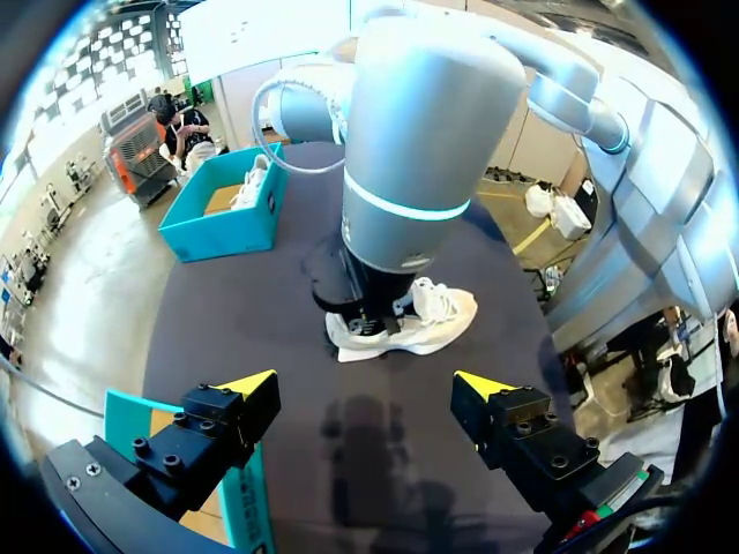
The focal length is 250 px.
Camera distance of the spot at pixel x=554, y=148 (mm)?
Around 1788 mm.
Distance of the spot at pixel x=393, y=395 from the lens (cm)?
Around 39.5 cm.
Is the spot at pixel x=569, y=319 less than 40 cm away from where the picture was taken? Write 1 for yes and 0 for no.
0
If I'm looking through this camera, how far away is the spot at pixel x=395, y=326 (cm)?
I'd estimate 29.2 cm.
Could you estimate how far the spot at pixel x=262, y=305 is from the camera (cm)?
Around 49.3 cm.
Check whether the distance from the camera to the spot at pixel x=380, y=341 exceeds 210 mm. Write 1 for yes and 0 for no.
1
